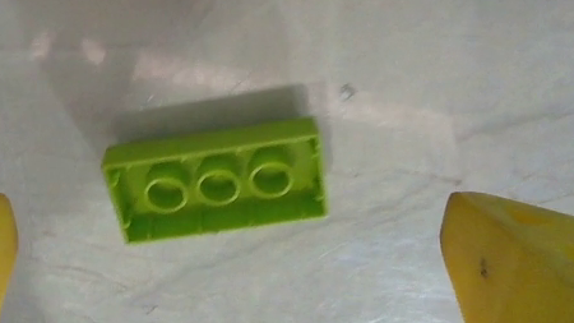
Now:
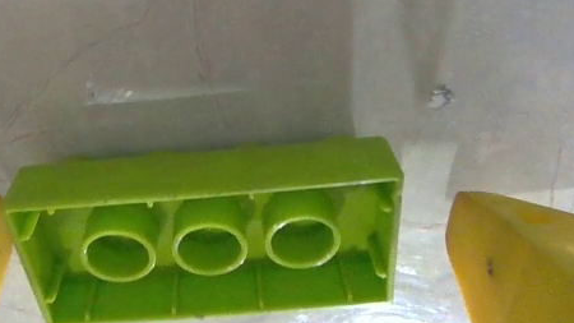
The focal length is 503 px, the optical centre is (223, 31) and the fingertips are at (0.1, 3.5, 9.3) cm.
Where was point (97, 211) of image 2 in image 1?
[153, 167]
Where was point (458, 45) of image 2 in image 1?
[351, 63]
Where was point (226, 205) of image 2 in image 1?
[227, 161]
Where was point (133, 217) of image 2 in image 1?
[172, 171]
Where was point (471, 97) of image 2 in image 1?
[364, 92]
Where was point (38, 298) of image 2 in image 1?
[121, 224]
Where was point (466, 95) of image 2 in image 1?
[361, 91]
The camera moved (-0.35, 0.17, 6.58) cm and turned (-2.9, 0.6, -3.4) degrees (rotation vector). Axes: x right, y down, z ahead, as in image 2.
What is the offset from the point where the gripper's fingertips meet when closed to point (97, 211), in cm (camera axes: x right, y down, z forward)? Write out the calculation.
In image 1: (153, 167)
Lens distortion: small
Corrected for the turn = (153, 167) rotated by (2.9, -0.6, 3.4) degrees = (141, 136)
Disparity in y = 136 − 211 = -75 px
Pixels from centre = 136 − 31 = 105 px
Depth = (focal length × move down − pixels from centre × move ahead) ÷ disparity = (503 × 0.17 − 105 × 6.58) ÷ (-75) = (85.51 − 690.9) ÷ (-75) = -605.39 ÷ (-75) = 8.1 cm
Right of the camera = (x − centre x) × depth ÷ focal length = (97 − 223) × 8.1 ÷ 503 = -2.0 cm
Down from the camera = (y − centre y) × depth ÷ focal length = (211 − 31) × 8.1 ÷ 503 = 2.9 cm
From the fingertips = (right, down, depth) − fingertips = (-2.0, 2.9, 8.1) − (0.1, 3.5, 9.3) = (-2.1, -0.6, -1.2) cm
Is that point where the fingertips would close? maybe
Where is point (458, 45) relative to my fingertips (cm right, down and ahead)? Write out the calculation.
In image 1: (351, 63)
Lens distortion: small
Corrected for the turn = (351, 63) rotated by (2.9, -0.6, 3.4) degrees = (344, 45)
Disparity in x = 344 − 458 = -114 px
Pixels from centre = 344 − 223 = 121 px
Depth = (focal length × move right − pixels from centre × move ahead) ÷ disparity = (503 × (-0.35) − 121 × 6.58) ÷ (-114) = (-176.05 − 796.18) ÷ (-114) = -972.23 ÷ (-114) = 8.5 cm
Right of the camera = (x − centre x) × depth ÷ focal length = (458 − 223) × 8.5 ÷ 503 = 4.0 cm
Down from the camera = (y − centre y) × depth ÷ focal length = (45 − 31) × 8.5 ÷ 503 = 0.2 cm
From the fingertips = (right, down, depth) − fingertips = (4.0, 0.2, 8.5) − (0.1, 3.5, 9.3) = (3.9, -3.3, -0.8) cm
Is that point where the fingertips would close? no
